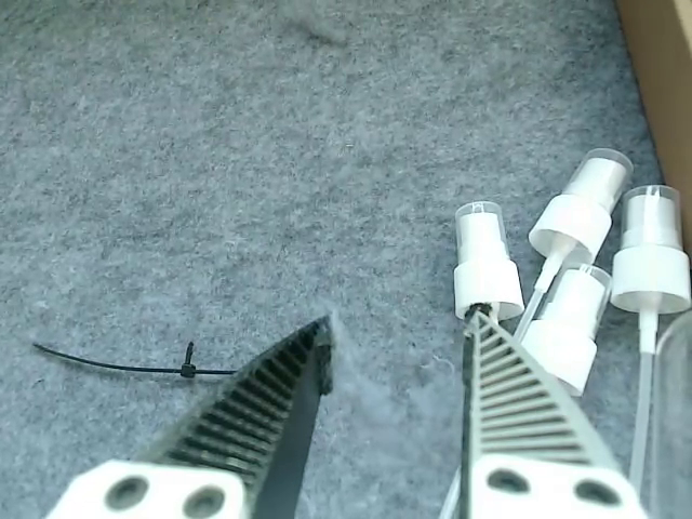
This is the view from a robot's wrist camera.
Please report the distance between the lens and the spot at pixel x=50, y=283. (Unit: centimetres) approx. 21.8 centimetres
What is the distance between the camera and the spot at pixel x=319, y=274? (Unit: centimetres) approx. 19.7 centimetres
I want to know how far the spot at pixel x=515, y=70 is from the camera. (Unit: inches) approx. 8.4 inches
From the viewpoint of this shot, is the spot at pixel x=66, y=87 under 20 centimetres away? nope
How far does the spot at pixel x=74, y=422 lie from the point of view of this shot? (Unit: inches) approx. 7.6 inches
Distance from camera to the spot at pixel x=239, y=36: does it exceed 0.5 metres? nope
